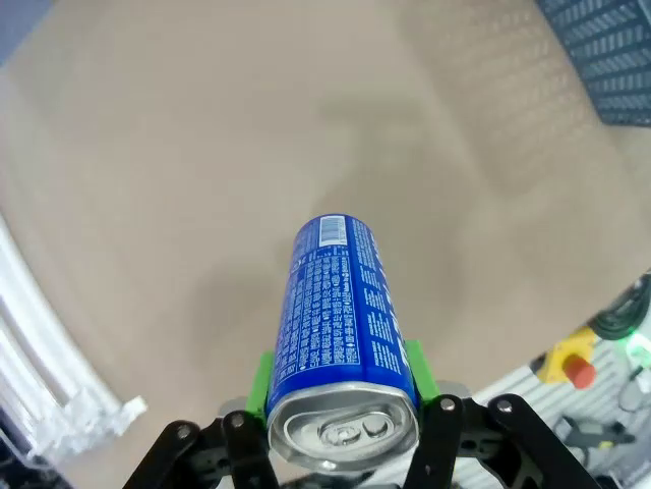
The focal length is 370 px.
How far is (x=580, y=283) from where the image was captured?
0.31 m

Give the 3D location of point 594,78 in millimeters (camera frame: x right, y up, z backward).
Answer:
(236, 166, -242)

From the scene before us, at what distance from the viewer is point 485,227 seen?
0.30 meters

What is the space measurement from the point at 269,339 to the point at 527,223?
0.852 feet

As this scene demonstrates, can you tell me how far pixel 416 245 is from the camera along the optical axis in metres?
0.31

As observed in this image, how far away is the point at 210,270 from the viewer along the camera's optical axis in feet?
1.03

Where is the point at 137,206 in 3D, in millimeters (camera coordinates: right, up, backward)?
(-177, 52, -300)

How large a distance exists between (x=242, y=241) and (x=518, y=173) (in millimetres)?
249

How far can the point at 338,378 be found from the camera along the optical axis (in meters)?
0.10

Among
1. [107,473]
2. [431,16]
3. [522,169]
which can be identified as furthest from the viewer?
[107,473]

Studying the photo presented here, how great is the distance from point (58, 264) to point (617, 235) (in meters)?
0.59

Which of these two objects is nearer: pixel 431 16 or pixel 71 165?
pixel 431 16

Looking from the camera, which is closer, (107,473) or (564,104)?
(564,104)

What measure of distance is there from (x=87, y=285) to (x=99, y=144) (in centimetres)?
14.3

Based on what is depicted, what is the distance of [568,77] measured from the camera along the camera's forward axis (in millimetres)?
264

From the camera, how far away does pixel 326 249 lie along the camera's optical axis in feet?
0.56

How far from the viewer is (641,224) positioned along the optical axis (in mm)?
297

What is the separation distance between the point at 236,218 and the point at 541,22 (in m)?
0.34

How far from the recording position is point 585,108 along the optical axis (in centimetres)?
27.1

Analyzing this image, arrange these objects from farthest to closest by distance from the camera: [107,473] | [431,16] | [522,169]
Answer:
[107,473], [522,169], [431,16]

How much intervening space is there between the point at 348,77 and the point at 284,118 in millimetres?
62

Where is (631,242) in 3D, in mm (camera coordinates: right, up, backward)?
(320, 22, -303)

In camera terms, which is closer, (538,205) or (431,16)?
(431,16)
